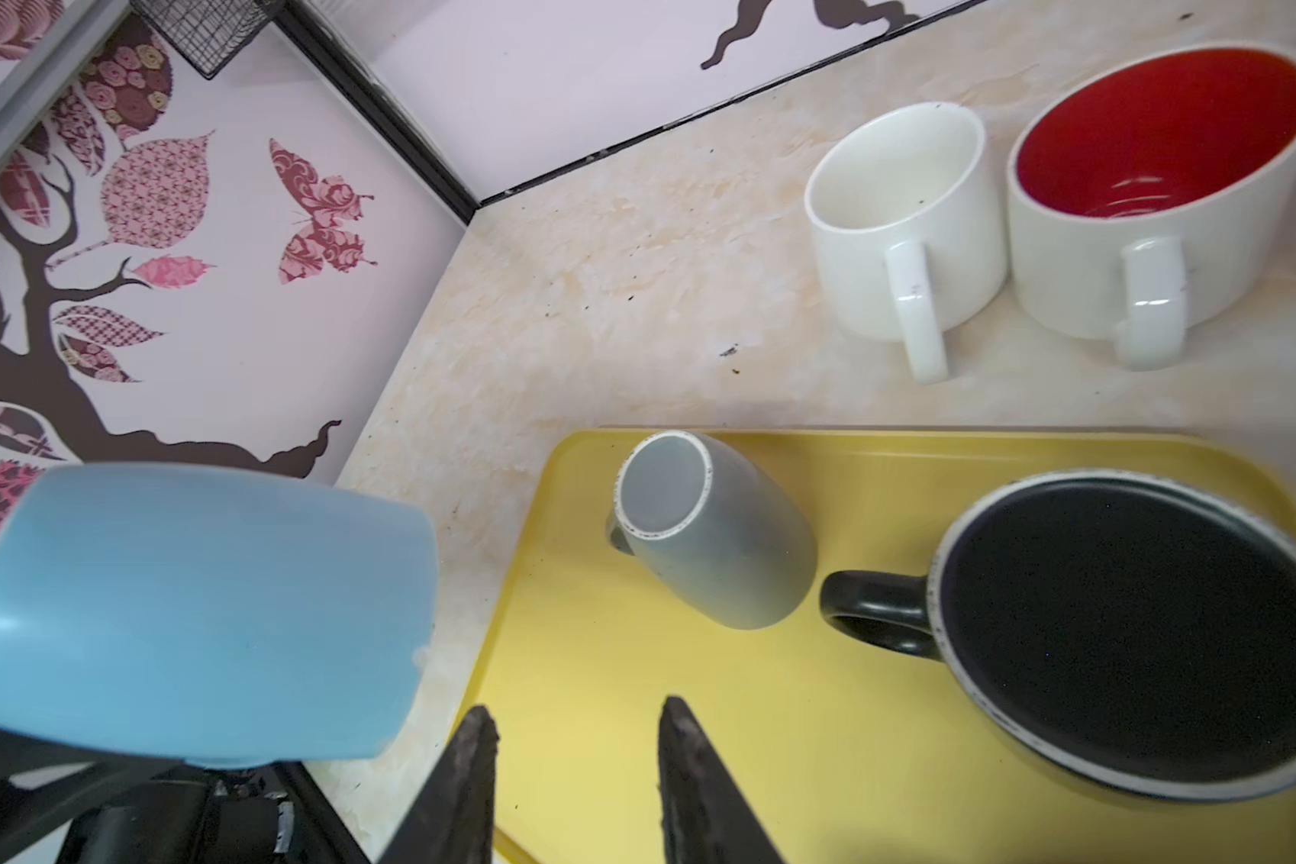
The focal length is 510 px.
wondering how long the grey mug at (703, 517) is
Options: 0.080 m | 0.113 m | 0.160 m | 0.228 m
0.113 m
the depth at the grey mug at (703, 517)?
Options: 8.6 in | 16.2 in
8.6 in
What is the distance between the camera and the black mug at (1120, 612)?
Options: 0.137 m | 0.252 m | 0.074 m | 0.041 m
0.137 m
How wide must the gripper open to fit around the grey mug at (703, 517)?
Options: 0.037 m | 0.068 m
0.068 m
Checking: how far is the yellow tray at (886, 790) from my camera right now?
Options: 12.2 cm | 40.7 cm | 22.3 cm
22.3 cm
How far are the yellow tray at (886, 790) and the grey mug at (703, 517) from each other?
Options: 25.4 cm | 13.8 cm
13.8 cm
